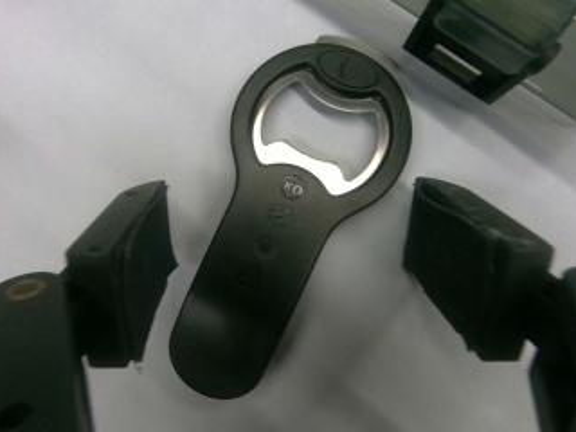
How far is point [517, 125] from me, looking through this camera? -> 11 cm
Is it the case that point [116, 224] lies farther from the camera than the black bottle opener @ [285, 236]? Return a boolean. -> False
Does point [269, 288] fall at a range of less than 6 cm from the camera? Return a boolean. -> False
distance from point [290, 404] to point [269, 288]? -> 3 cm
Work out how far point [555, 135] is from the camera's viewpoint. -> 11 cm
